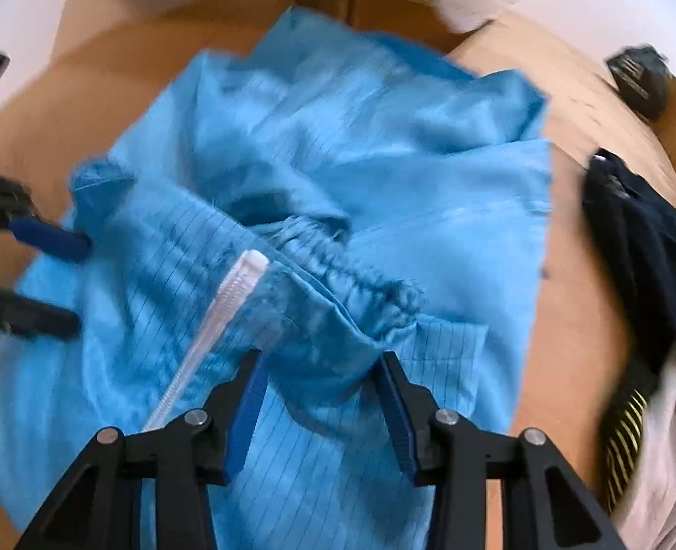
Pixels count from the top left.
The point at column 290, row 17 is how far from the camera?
22.1cm.

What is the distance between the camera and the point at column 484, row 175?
17.2cm.

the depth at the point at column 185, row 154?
14.9cm.

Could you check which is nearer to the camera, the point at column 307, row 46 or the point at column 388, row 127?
The point at column 388, row 127.

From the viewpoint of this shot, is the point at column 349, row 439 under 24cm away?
Yep.

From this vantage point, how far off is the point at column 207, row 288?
11.2cm.

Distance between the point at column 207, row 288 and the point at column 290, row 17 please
27.6cm.

